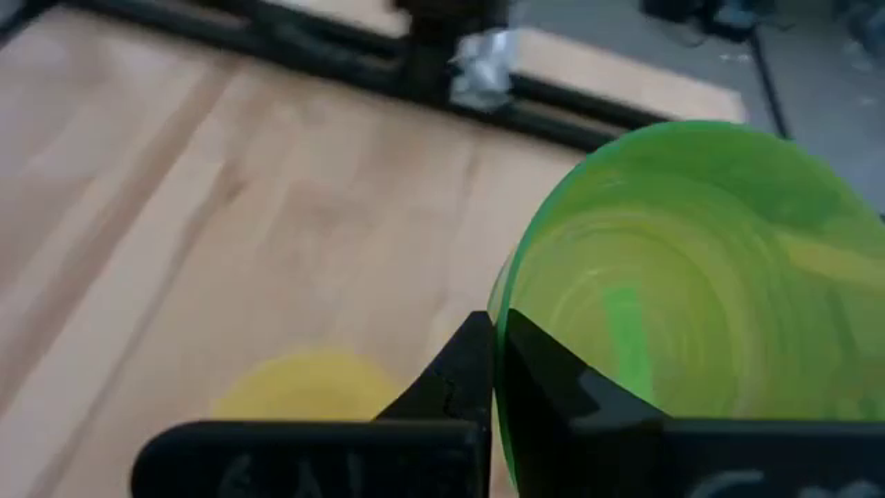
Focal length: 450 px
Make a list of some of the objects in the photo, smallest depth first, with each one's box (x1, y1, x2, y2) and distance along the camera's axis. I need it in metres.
1. yellow plate: [213, 351, 401, 421]; 0.296 m
2. black metal rail: [73, 0, 667, 152]; 0.420 m
3. black metal rail: [748, 28, 792, 140]; 2.236 m

